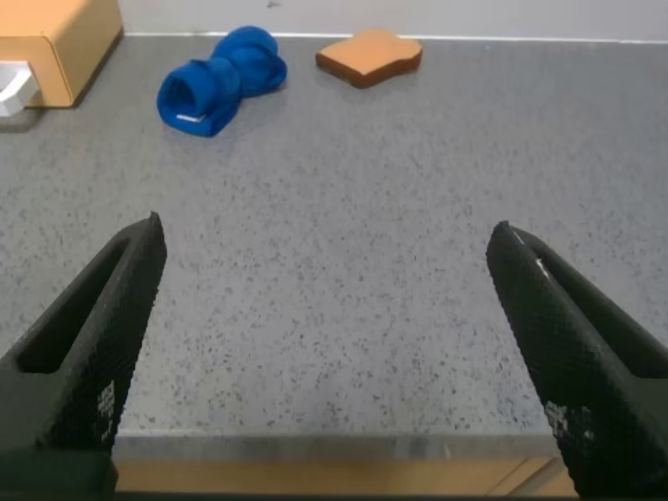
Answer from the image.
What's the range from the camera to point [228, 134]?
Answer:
Along the camera's viewing axis, point [228, 134] is 45 cm out.
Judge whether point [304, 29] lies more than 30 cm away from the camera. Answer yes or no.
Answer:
Yes
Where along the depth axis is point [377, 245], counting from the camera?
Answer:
From the viewpoint of this photo, point [377, 245] is 36 cm away.
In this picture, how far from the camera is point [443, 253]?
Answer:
In camera coordinates, point [443, 253] has a depth of 36 cm.
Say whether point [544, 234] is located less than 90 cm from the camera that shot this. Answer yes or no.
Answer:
Yes
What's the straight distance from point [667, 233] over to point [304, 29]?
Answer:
The real-world distance between point [667, 233] and point [304, 29] is approximately 49 cm.
